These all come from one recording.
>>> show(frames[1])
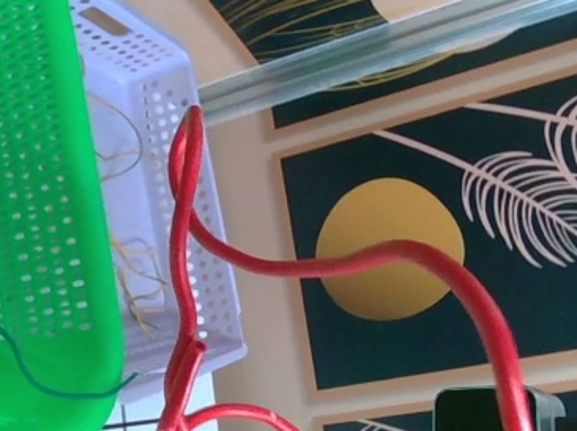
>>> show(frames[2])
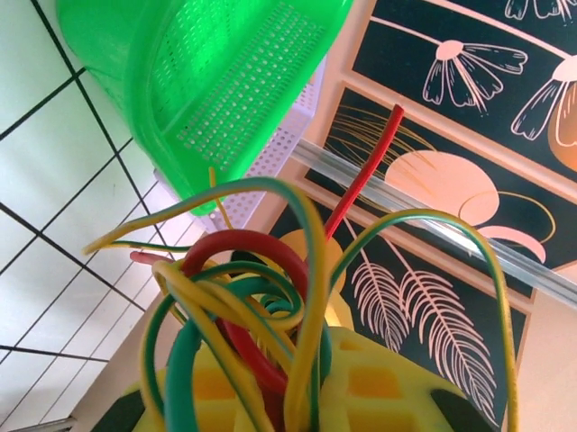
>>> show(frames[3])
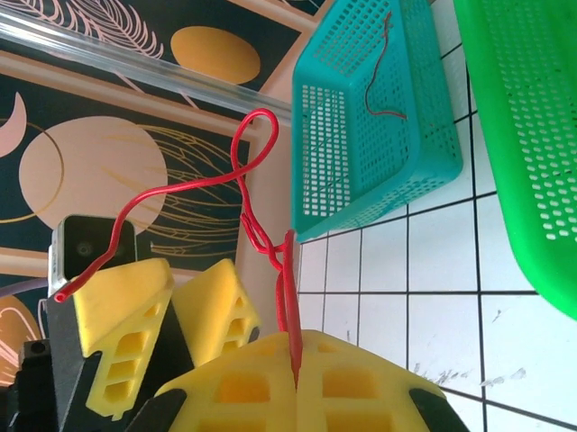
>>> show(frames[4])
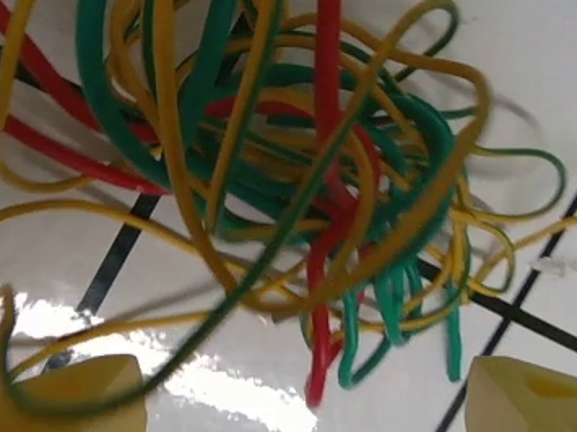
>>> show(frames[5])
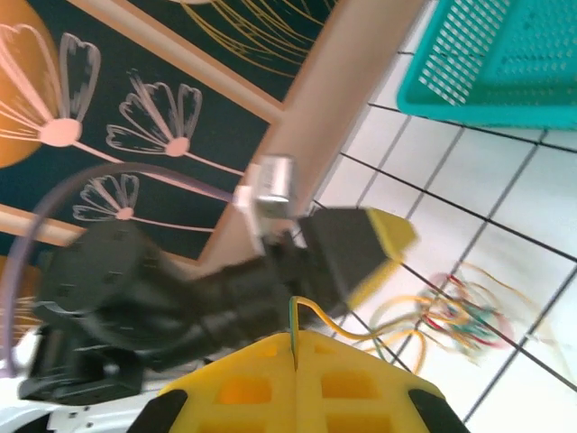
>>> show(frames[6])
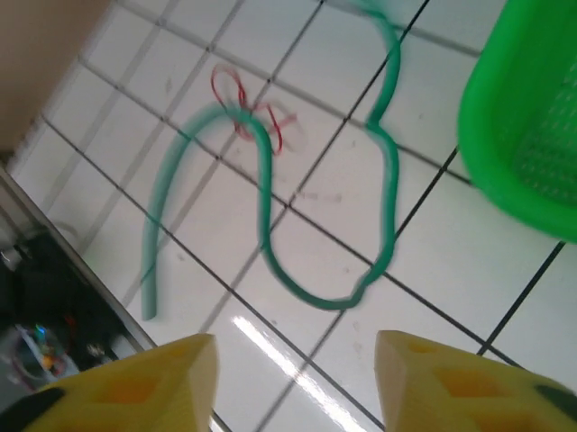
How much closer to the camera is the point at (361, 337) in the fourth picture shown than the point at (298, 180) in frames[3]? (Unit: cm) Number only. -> 40.4
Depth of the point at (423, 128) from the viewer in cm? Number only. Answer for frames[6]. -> 30.9
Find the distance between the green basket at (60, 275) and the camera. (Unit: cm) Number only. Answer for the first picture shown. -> 40.6
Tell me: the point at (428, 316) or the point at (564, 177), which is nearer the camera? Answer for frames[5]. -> point at (564, 177)
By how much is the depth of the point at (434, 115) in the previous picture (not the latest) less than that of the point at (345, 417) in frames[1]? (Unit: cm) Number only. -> 34.5
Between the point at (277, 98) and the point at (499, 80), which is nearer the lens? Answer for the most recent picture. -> point at (499, 80)
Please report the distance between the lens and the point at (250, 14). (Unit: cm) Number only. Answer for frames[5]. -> 57.5
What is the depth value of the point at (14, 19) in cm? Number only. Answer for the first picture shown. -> 43.5
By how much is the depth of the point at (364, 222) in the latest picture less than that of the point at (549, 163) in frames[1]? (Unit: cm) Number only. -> 41.7
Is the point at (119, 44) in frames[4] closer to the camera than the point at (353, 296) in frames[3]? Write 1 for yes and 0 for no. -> 1
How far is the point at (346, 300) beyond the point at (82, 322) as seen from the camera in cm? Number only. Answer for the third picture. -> 43.0
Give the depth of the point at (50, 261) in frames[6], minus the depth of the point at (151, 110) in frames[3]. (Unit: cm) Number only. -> -30.4
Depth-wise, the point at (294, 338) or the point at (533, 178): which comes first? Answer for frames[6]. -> point at (533, 178)
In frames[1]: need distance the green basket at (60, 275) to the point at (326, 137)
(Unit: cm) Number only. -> 49.1
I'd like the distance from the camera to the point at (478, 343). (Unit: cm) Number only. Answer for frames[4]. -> 17.0
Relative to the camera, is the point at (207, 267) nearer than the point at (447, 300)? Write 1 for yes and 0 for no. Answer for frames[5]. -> 0
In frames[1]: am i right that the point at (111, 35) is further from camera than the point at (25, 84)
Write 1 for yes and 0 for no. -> 1
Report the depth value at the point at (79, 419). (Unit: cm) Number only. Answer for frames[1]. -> 35.1
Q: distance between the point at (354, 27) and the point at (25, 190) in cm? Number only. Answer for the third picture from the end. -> 7.0
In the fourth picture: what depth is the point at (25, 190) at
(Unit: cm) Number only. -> 11.7
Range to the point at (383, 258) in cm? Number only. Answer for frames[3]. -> 49.6
